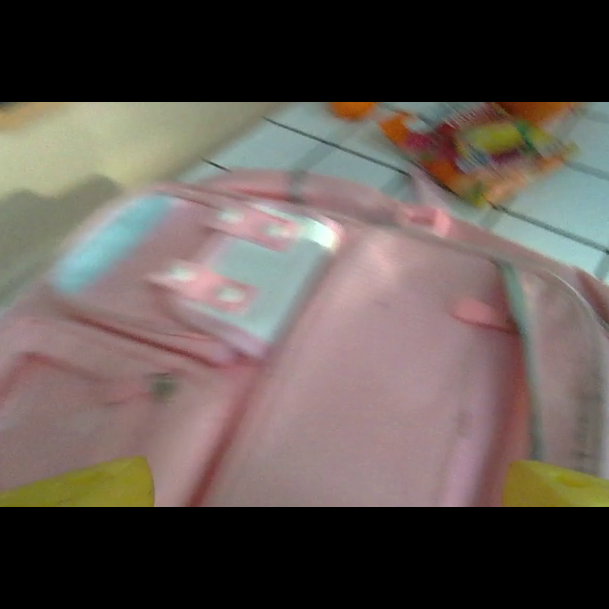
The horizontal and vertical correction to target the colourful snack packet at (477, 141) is 14.6cm to the right and 5.7cm up.
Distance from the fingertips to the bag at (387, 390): 10.9cm.
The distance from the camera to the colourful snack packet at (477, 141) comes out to 39.6cm.
